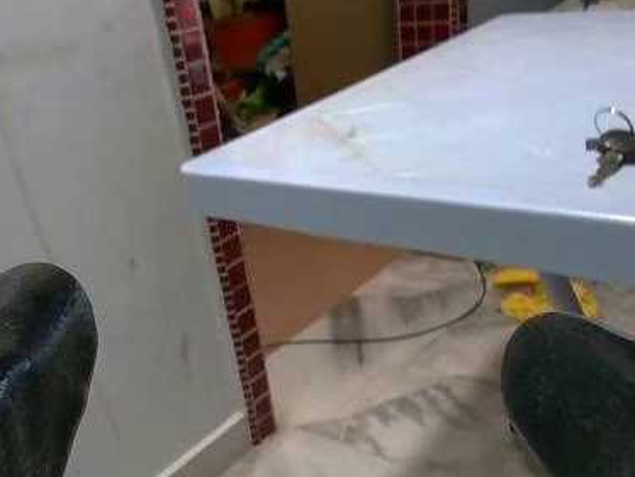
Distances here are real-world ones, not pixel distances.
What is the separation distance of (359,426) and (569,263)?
3.424ft

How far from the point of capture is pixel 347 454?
1355 mm

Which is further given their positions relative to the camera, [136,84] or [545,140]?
[136,84]

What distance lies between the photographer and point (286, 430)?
1.443 metres

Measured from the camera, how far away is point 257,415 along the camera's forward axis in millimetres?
1385

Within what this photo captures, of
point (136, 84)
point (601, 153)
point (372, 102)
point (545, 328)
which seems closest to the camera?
point (545, 328)

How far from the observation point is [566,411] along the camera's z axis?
91 mm

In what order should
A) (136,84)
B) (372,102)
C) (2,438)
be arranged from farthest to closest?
(136,84), (372,102), (2,438)

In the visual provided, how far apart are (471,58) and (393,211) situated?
50.4 cm

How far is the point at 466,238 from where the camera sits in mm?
496

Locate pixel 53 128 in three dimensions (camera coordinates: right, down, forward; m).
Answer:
(-0.379, -0.158, 0.976)

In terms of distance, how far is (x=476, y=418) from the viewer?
1.409m

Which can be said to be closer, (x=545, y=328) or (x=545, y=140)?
(x=545, y=328)

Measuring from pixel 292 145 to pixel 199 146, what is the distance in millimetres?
519

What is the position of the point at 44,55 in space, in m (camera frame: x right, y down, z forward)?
(-0.380, -0.256, 0.954)

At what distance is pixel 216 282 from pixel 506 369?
1.168 metres

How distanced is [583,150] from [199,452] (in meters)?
0.970

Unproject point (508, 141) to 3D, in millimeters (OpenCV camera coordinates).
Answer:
(159, -80, 598)

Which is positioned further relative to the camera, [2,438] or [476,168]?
[476,168]

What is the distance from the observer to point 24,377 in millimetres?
73

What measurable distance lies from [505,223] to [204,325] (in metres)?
0.875

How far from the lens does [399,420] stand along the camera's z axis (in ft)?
4.696

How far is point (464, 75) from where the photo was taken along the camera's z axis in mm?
862
